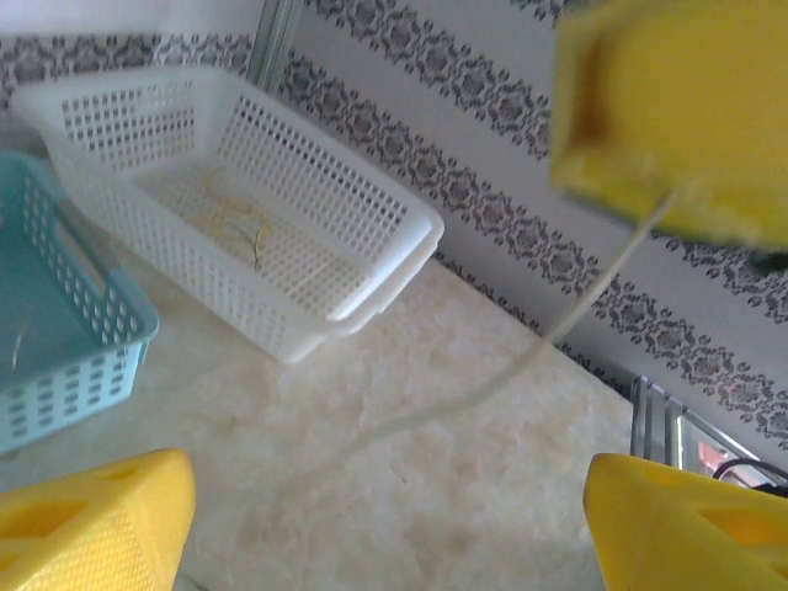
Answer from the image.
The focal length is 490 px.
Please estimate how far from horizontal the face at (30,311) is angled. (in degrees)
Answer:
~1°.
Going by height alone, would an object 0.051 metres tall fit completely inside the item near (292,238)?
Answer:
Yes.
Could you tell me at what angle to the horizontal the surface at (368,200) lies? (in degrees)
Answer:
~77°.
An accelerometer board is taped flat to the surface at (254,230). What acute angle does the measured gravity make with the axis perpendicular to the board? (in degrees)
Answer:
~1°.
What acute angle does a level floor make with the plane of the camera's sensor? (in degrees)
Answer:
~53°.
